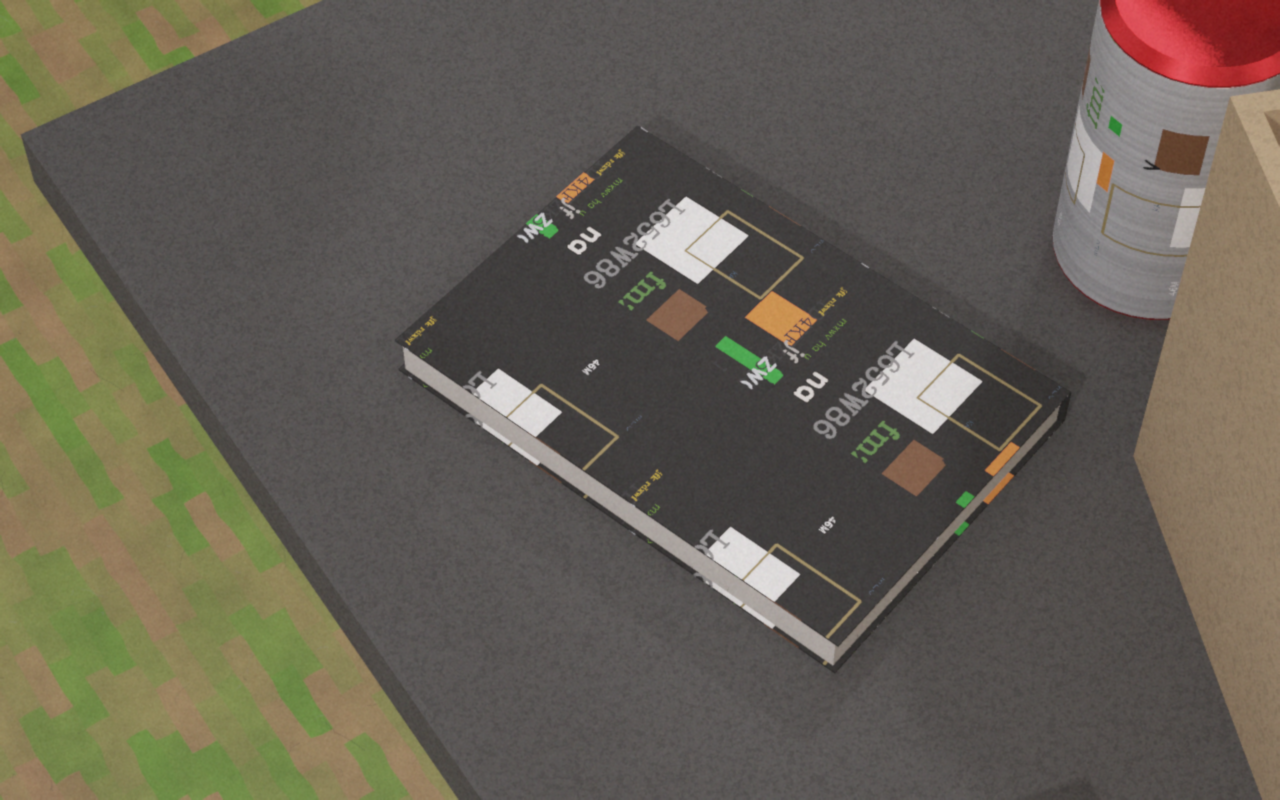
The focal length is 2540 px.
<question>Need depth of the book near [735, 392] from the camera.
Options: 83 cm | 385 cm | 178 cm</question>
<answer>83 cm</answer>
<question>What's the depth of the spot at pixel [335, 356] in this frame?
Options: 50 cm | 29 cm | 146 cm | 86 cm</question>
<answer>86 cm</answer>
<question>What's the z-distance of the spot at pixel [596, 319] from the camera?
Options: 133 cm | 54 cm | 211 cm | 85 cm</question>
<answer>85 cm</answer>
<question>What's the distance to the spot at pixel [223, 99] from the camera position?
Options: 154 cm | 93 cm | 255 cm</question>
<answer>93 cm</answer>
<question>Compute the norm of the vector from the spot at pixel [596, 319] to the spot at pixel [954, 329].
Options: 17 cm | 12 cm</question>
<answer>12 cm</answer>
<question>Camera-to-spot at pixel [954, 329] range?
Options: 84 cm | 41 cm | 20 cm</question>
<answer>84 cm</answer>
